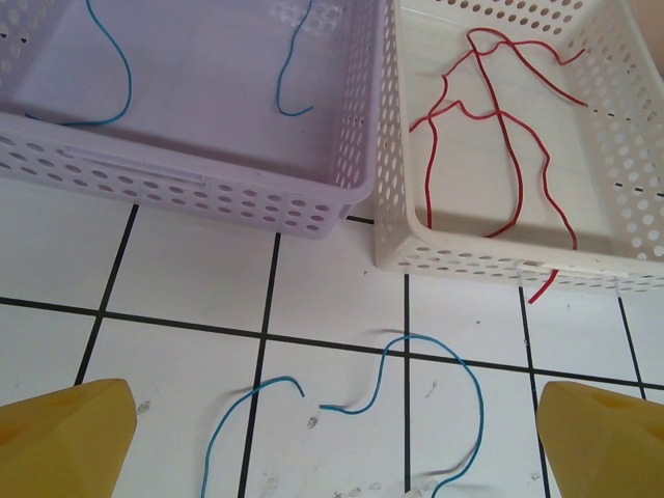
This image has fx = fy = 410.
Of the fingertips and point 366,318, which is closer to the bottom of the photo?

the fingertips

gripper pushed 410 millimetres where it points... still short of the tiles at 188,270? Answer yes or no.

no

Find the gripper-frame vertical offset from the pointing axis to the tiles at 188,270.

59 millimetres down

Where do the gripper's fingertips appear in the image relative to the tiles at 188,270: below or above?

below

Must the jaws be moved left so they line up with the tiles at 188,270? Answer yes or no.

yes

